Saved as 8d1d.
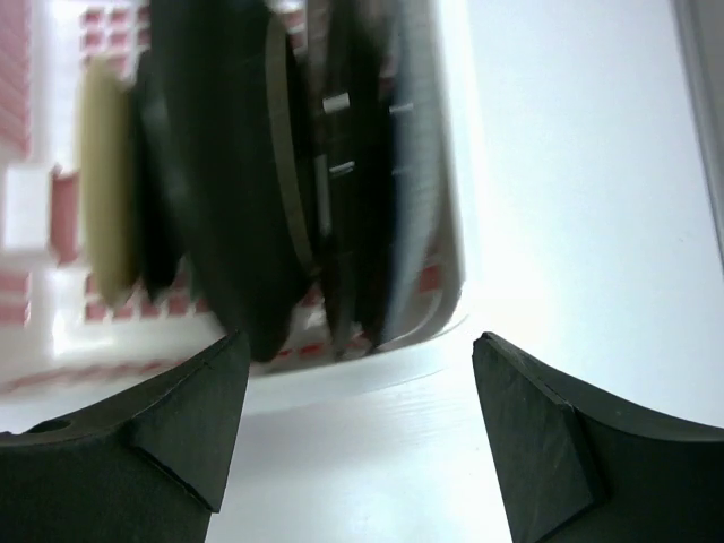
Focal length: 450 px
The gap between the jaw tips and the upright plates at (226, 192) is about 73 mm.
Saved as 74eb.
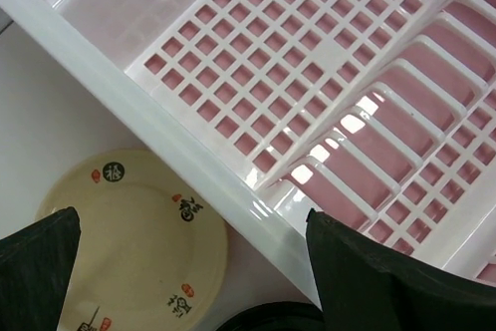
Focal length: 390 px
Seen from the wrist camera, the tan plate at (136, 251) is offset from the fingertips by 50 mm to the left.
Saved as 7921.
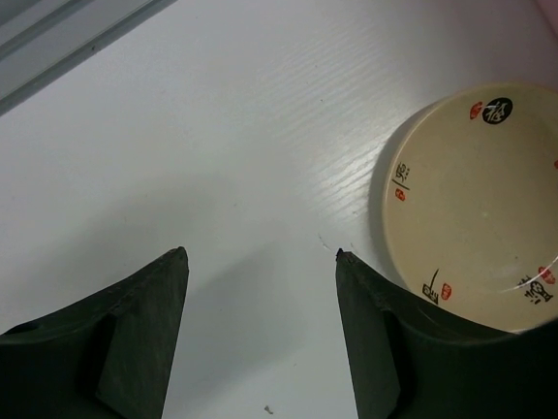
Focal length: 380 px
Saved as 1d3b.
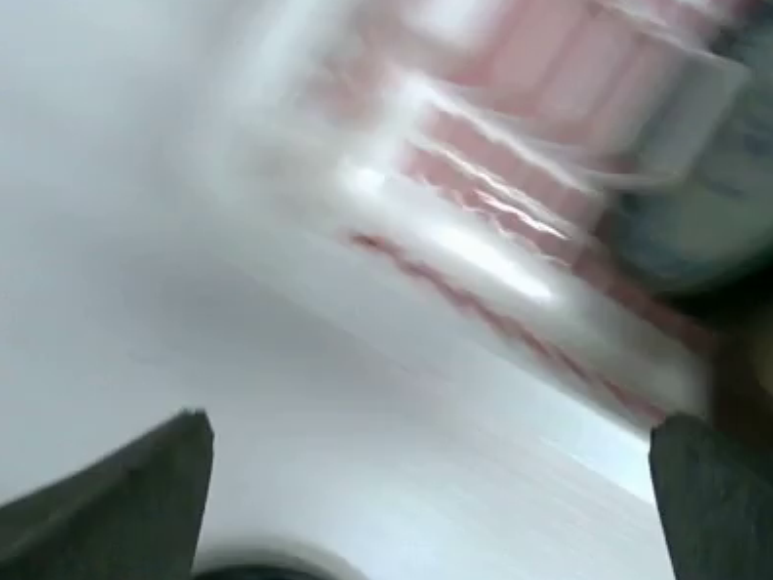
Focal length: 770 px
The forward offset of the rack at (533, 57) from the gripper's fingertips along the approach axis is 198 mm.
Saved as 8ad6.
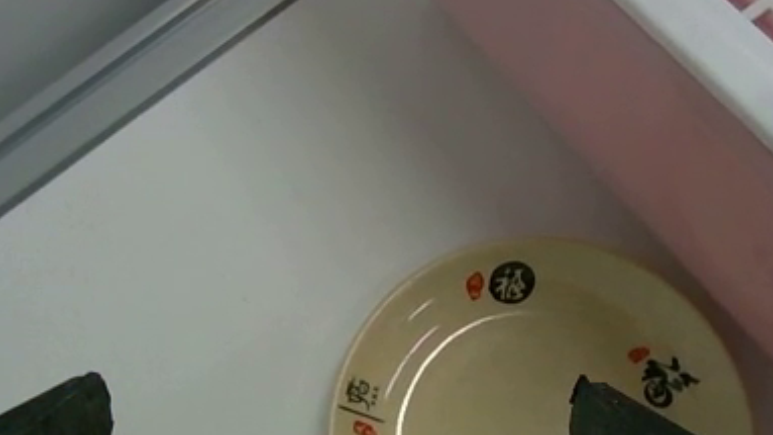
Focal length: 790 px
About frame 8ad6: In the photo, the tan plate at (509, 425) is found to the right of the gripper.
